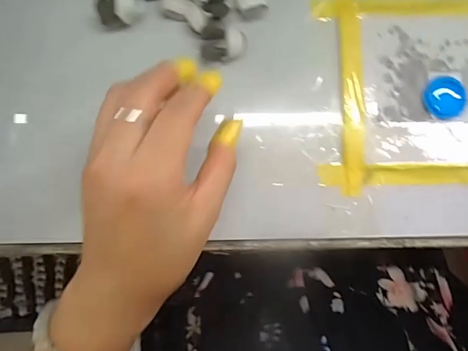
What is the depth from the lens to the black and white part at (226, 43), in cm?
28.1
